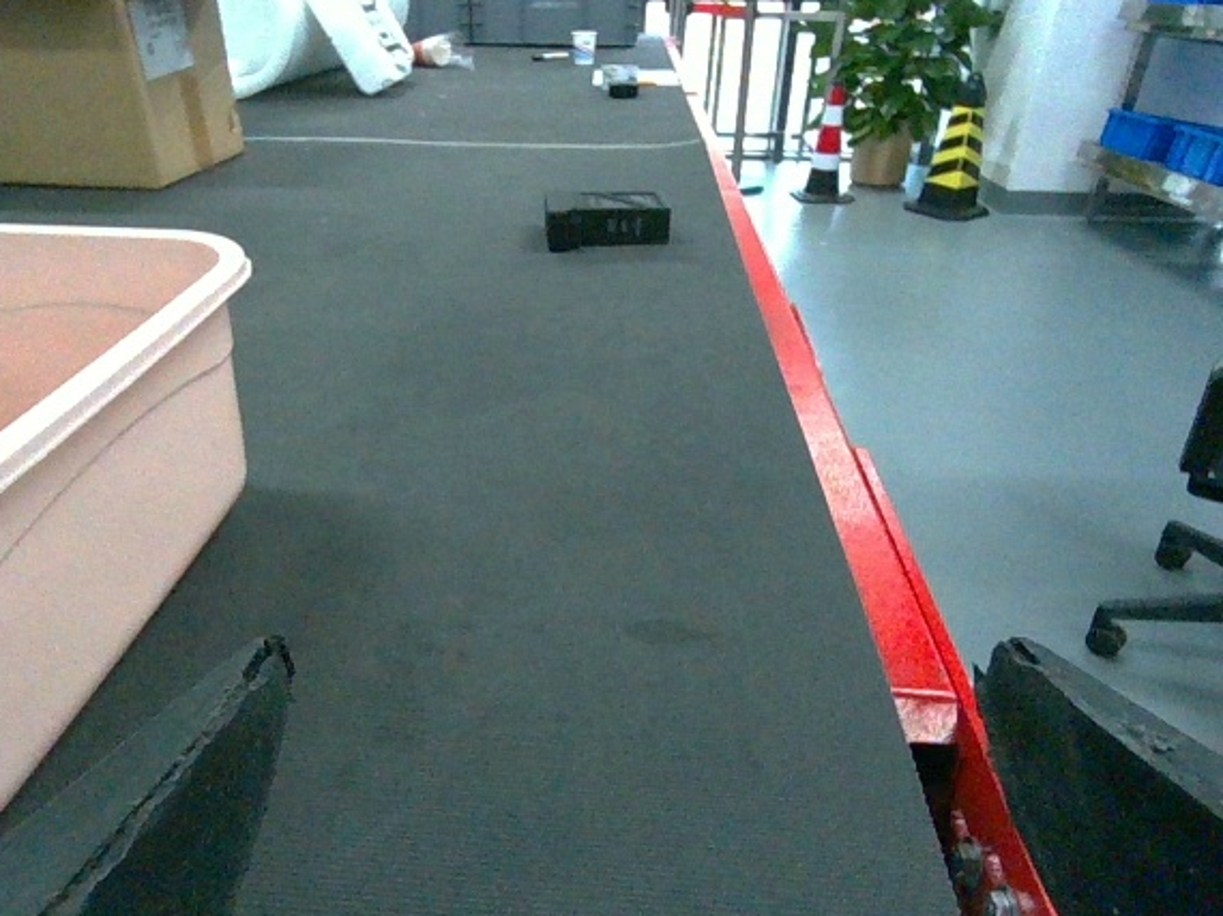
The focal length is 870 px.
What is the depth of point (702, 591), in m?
0.44
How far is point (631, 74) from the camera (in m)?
1.98
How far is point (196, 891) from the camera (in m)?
0.08
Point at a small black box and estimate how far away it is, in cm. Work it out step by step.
Location: (582, 219)
Edge pixels: (546, 222), (668, 222)
Span in the image = 668 − 546 = 122 px
True span ≈ 13.6 cm
Distance from the camera = focal length × true span ÷ span in the image = 870 × 13.6 ÷ 122 = 97.0 cm
